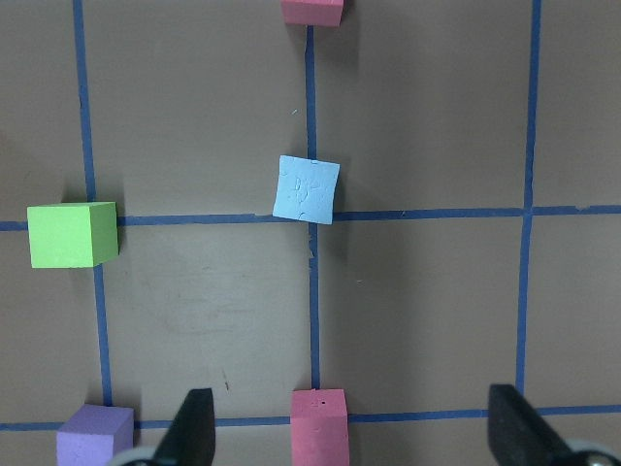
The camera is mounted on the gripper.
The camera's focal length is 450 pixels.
Which direction and how far sideways to align the fingertips with the pink cube near (303, 16)?
A) 1.0 in to the right
B) 1.0 in to the left
B
What's the remaining forward stroke to the pink cube near (303, 16)?
A) 8.2 in
B) 19.3 in
C) 29.7 in
D) 12.6 in
D
In image space from the wrist cam, does the gripper go up or down toward the pink cube near (303, 16)?
A) down
B) up
B
